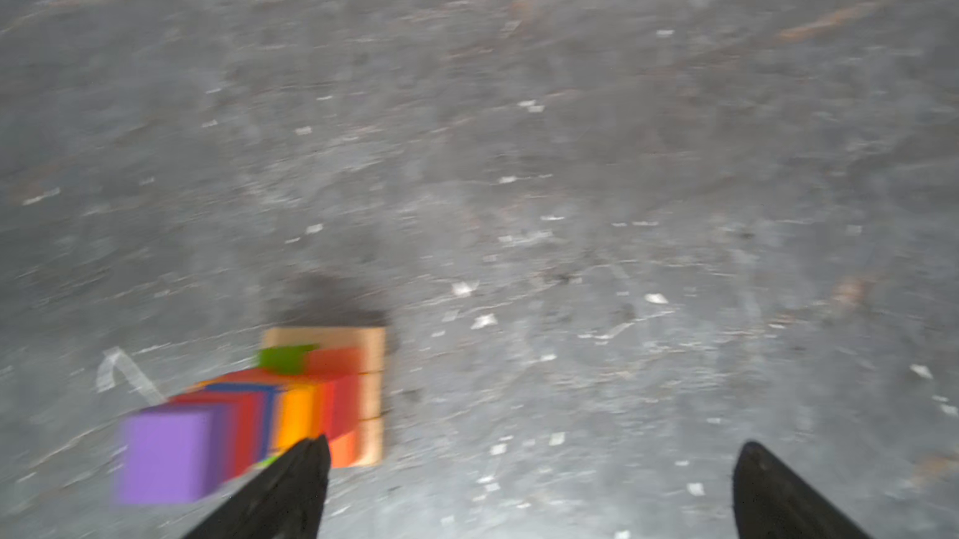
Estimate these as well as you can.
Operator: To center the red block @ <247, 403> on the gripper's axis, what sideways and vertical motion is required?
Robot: To line the gripper up with the red block @ <247, 403> in its own frame, it should move 0.117 meters to the left and 0.055 meters down.
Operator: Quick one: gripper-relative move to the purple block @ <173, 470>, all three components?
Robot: 0.128 meters to the left, 0.056 meters down and 0.036 meters forward to get there.
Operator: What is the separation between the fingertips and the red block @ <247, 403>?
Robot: 0.145 meters.
